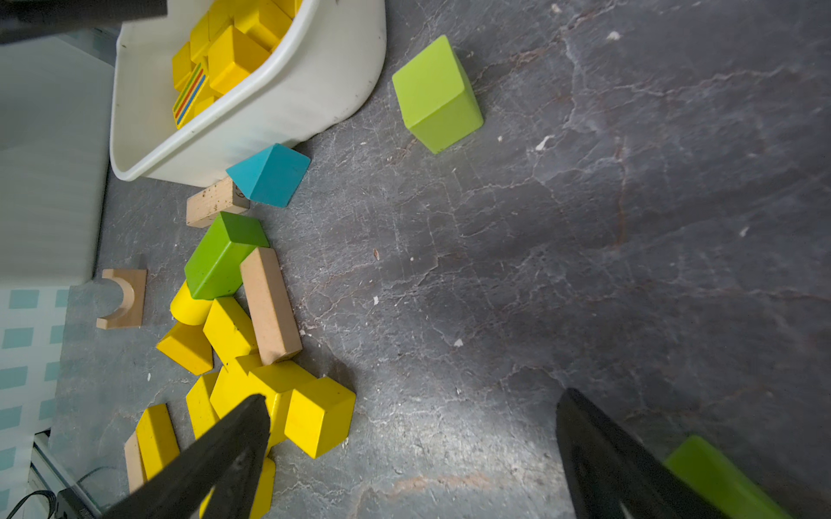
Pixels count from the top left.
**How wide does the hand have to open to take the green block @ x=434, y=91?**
32 millimeters.

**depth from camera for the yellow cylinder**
226 millimeters.

